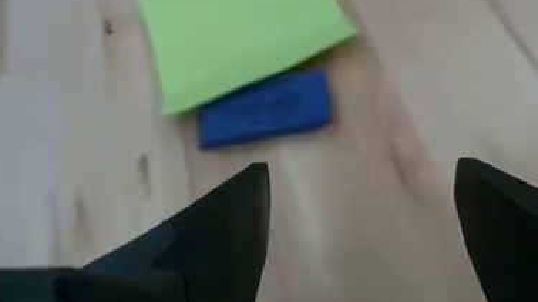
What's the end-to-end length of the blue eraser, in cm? 4.8 centimeters.
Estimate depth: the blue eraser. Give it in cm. 15.8 centimeters.
